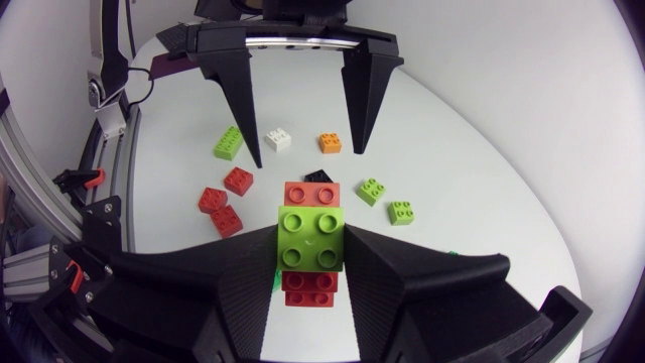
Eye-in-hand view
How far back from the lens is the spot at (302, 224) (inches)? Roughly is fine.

4 inches

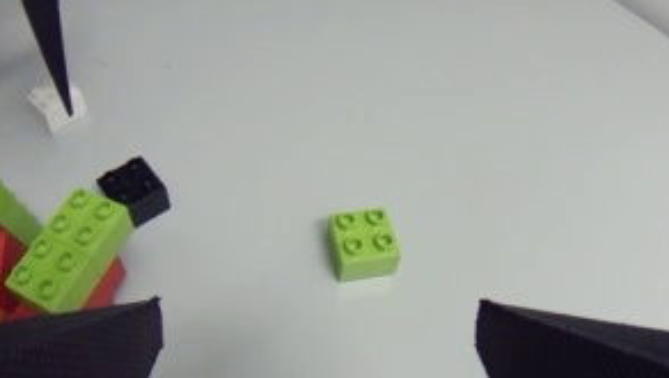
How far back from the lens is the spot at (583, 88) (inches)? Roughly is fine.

16 inches

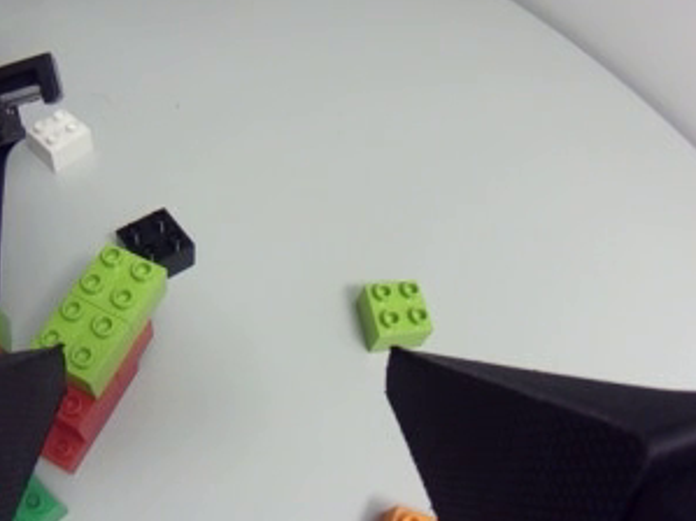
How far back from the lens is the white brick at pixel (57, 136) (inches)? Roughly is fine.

11 inches

